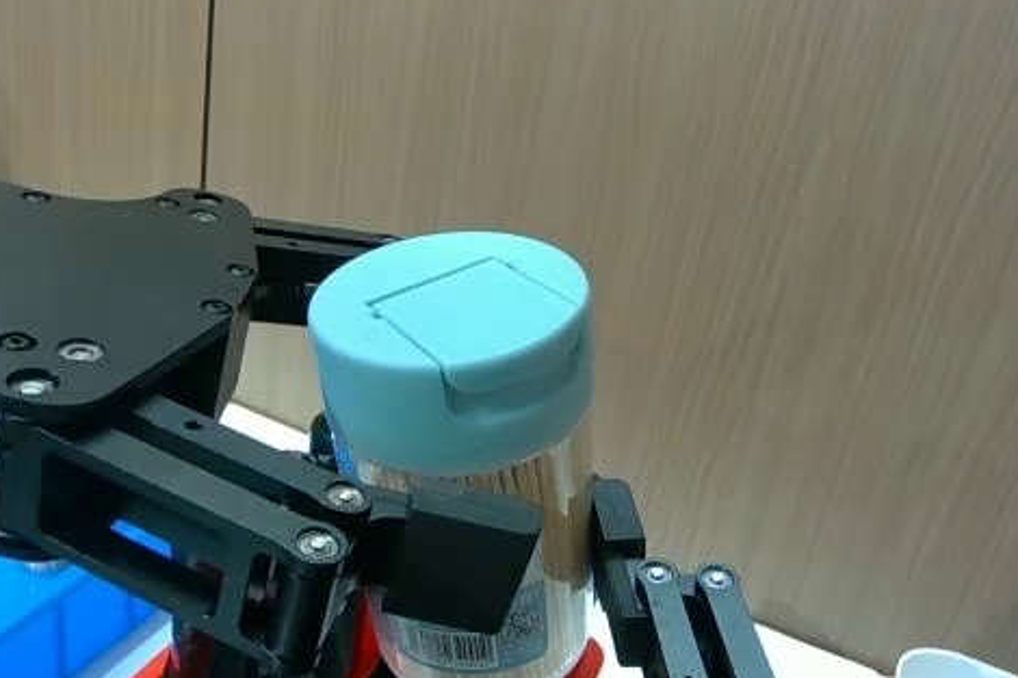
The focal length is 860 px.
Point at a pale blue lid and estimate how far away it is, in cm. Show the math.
Pixel: (449, 336)
Edges: (320, 363), (590, 344)
Size in pixels = √((590 − 320)² + (363 − 344)²) = 271 px
Actual size ≈ 4.1 cm
Distance = focal length × actual size ÷ size in pixels = 860 × 4.1 ÷ 271 = 13.0 cm
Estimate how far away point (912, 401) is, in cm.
49.2
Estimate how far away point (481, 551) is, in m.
0.108
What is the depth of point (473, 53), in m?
0.564
